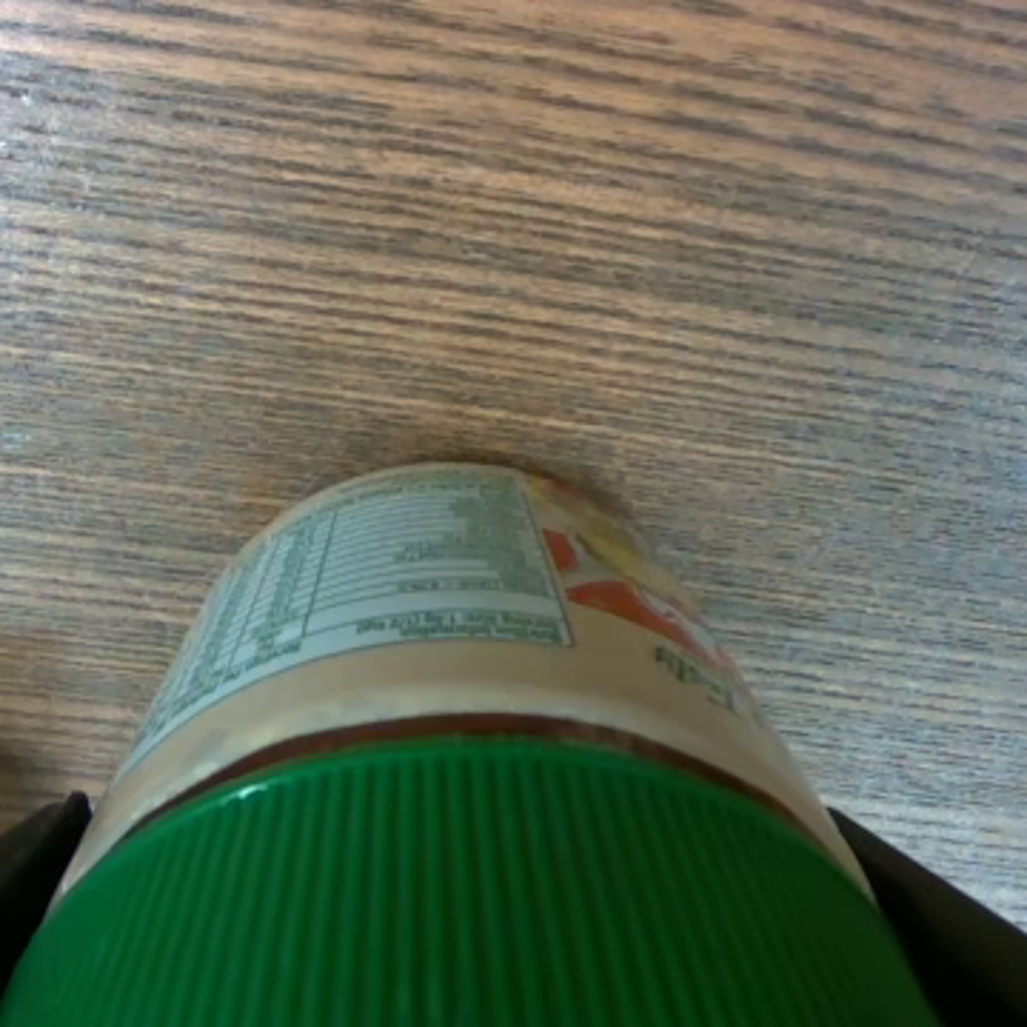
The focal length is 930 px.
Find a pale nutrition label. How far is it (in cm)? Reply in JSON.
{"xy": [403, 566], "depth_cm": 8.4}
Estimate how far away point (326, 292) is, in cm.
10.8
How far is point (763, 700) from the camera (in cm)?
12.8
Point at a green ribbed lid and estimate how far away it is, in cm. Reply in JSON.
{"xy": [486, 882], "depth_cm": 5.2}
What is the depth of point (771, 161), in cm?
10.4
